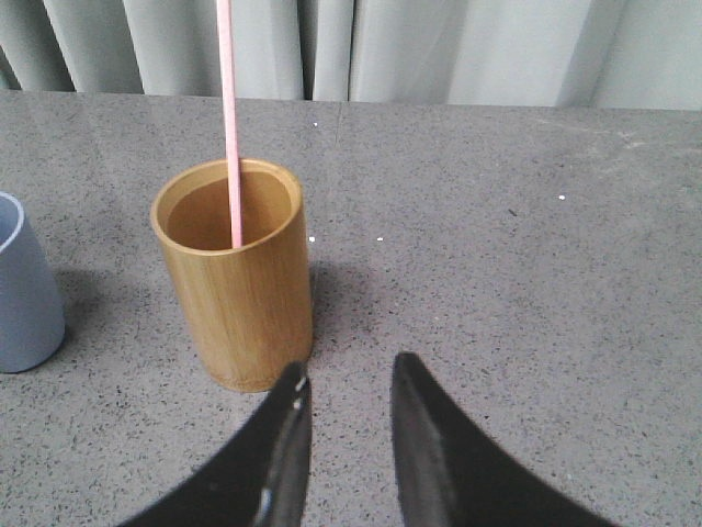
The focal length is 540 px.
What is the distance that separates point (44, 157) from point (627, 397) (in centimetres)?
55.1

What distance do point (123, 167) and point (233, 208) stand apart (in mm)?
268

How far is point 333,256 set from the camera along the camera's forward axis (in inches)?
17.46

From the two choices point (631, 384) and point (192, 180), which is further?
point (631, 384)

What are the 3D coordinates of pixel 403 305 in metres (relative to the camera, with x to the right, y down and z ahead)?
(0.042, 0.041, 0.406)

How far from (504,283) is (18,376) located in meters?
0.351

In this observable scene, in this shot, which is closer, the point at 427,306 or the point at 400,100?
the point at 427,306

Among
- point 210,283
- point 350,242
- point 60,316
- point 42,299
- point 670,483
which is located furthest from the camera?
point 350,242

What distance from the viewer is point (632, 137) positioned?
56.8 centimetres

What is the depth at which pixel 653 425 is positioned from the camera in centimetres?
33.7

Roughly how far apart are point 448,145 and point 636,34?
251 mm

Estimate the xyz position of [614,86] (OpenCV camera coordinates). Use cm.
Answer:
(31.4, -19.3, 64.0)

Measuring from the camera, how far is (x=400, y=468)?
10.5 centimetres

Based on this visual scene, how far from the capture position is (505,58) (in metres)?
0.604

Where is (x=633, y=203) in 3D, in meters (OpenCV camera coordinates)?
(0.258, -0.043, 0.492)

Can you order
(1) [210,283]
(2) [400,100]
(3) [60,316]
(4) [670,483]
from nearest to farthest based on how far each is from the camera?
(1) [210,283] < (4) [670,483] < (3) [60,316] < (2) [400,100]

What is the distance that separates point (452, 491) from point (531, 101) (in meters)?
0.622

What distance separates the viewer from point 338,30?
57.0 centimetres

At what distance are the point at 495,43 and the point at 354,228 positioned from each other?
0.293 meters

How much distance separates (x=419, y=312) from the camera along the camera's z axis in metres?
0.401

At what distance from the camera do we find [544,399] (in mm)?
350

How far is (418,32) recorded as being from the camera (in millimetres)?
584
